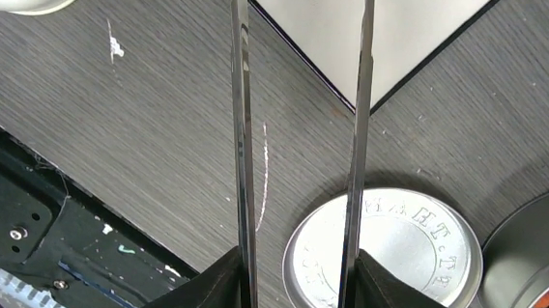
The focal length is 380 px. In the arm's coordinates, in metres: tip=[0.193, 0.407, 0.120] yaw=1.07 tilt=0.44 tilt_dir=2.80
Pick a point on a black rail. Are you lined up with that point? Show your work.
Black rail: at (58, 263)
Spot straight below the gripper: (313, 166)
Error right in the picture: about -0.203 m
Error up in the picture: about -0.086 m
Picture right, in the arm's axes = (cos(yaw), sin(yaw)) = (cos(1.07), sin(1.07)) = (0.480, 0.877)
Picture up, in the arm's axes = (-sin(yaw), cos(yaw)) = (-0.877, 0.480)
Move = error right * picture right + error up * picture up = -0.203 * (0.480, 0.877) + (-0.086) * (-0.877, 0.480) = (-0.022, -0.219) m
New position = tip + move = (0.193, 0.407) + (-0.022, -0.219) = (0.171, 0.188) m
Length of the move = sqrt((-0.022)^2 + (-0.219)^2) = 0.220 m
Lined up (within 0.02 m)? 0.220 >= 0.02, so no
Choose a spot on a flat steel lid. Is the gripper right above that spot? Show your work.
Flat steel lid: at (406, 263)
Spot straight below the gripper: (313, 166)
Error right in the picture: about 0.067 m
Error up in the picture: about -0.072 m
Picture right, in the arm's axes = (cos(yaw), sin(yaw)) = (cos(1.07), sin(1.07)) = (0.480, 0.877)
Picture up, in the arm's axes = (-sin(yaw), cos(yaw)) = (-0.877, 0.480)
Move = error right * picture right + error up * picture up = 0.067 * (0.480, 0.877) + (-0.072) * (-0.877, 0.480) = (0.095, 0.024) m
New position = tip + move = (0.193, 0.407) + (0.095, 0.024) = (0.288, 0.431) m
Length of the move = sqrt(0.095^2 + 0.024^2) = 0.098 m
Lined up (within 0.02 m)? 0.098 >= 0.02, so no
